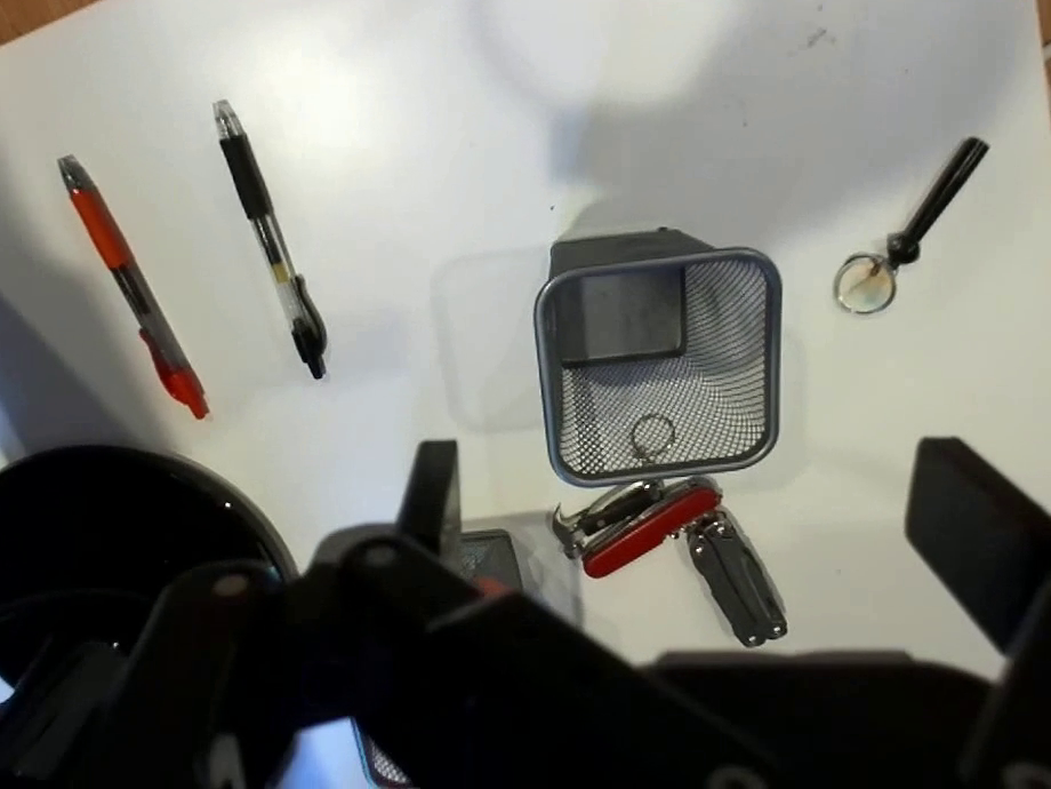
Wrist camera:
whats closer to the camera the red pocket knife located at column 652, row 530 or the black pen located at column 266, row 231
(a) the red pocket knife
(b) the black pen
(b) the black pen
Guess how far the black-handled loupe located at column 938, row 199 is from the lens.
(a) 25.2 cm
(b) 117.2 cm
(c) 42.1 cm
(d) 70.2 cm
(c) 42.1 cm
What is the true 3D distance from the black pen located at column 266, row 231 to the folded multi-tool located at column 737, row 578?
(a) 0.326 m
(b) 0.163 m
(a) 0.326 m
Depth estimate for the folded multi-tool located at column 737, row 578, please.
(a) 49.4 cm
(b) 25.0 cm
(a) 49.4 cm
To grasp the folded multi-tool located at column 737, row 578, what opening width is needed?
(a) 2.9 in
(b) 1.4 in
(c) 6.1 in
(b) 1.4 in
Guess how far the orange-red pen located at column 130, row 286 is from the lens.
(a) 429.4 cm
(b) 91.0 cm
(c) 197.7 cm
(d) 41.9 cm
(d) 41.9 cm
